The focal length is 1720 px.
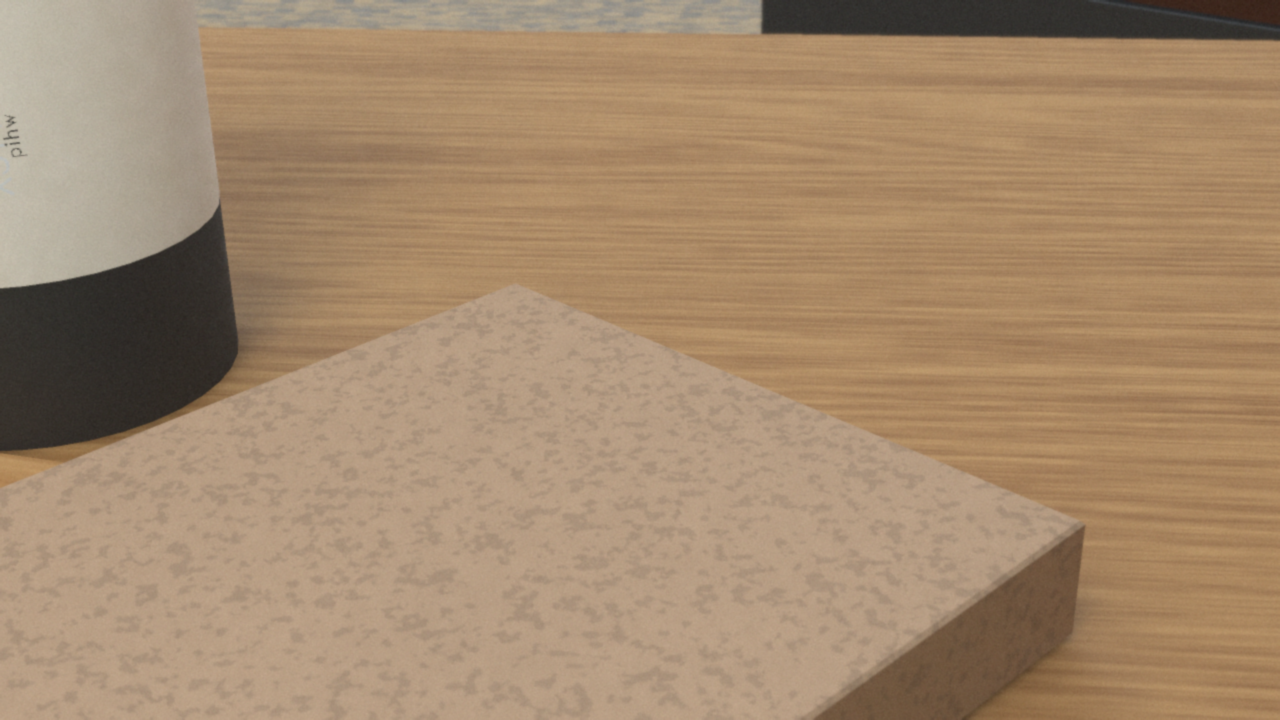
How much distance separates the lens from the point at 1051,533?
306 mm

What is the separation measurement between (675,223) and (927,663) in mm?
244

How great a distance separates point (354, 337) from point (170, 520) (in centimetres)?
13.2

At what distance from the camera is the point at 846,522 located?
0.310 meters

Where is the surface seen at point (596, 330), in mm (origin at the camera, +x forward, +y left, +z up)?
(383, 10, 7)

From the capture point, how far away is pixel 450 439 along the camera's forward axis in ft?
1.114

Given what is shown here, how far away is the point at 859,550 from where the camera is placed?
0.991ft

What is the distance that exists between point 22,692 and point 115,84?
0.488 feet

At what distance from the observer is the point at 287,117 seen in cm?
59.9

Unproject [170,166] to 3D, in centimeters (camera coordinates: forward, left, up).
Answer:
(38.6, 10.5, 4.3)

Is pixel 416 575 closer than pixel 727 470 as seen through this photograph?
Yes

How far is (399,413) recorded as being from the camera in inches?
13.76

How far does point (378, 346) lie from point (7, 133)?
88 millimetres

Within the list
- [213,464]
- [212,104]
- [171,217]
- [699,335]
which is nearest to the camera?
[213,464]

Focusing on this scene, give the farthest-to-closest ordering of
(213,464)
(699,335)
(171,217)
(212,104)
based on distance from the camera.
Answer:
(212,104) > (699,335) > (171,217) > (213,464)

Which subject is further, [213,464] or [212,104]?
[212,104]

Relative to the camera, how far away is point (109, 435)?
0.395 m

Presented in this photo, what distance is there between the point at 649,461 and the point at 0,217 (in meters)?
0.150

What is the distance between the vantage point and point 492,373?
14.37 inches

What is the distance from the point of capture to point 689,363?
14.49 inches

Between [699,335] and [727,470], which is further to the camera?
[699,335]

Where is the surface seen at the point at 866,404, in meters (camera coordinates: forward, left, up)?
(0.405, -0.053, -0.010)

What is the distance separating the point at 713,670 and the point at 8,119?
0.633ft
